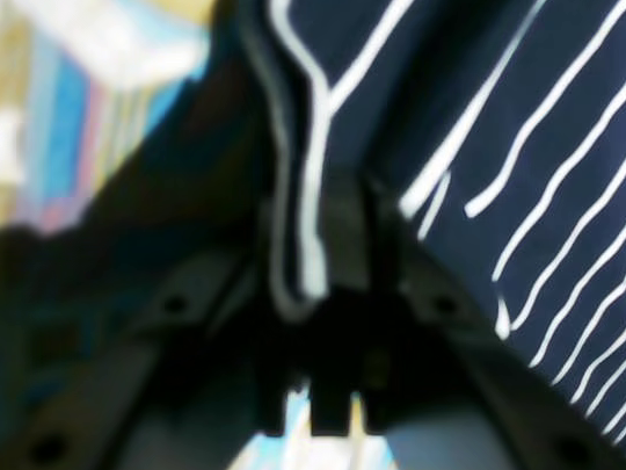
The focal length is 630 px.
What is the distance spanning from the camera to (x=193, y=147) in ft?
0.342

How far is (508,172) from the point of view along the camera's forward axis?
159 mm

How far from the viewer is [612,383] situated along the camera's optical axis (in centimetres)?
24.3

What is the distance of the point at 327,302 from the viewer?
90 millimetres

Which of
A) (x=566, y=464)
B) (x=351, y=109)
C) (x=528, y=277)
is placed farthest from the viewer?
(x=528, y=277)

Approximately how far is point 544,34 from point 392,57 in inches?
1.93

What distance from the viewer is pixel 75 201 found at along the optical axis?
95mm

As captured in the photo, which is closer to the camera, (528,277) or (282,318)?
(282,318)

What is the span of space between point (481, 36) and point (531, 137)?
0.037 m

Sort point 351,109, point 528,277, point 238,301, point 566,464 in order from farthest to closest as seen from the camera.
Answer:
point 528,277 → point 351,109 → point 238,301 → point 566,464

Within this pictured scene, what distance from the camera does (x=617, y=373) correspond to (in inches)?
9.53

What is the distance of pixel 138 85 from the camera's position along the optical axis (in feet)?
0.315

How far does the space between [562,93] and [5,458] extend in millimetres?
150

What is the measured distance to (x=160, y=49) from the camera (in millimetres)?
97

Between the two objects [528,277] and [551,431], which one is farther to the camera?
[528,277]

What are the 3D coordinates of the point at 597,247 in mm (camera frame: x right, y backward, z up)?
(93, -203, -4)

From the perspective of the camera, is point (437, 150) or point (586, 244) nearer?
point (437, 150)

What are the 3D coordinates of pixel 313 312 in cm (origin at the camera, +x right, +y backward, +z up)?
(0.0, -9.1, -1.1)

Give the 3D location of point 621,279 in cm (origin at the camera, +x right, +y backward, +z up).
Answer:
(11.0, -22.0, -1.6)

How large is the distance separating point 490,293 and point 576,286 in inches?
1.89

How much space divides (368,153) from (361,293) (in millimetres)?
46

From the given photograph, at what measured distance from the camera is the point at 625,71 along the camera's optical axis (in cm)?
17.9

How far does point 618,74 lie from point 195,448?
0.157 metres
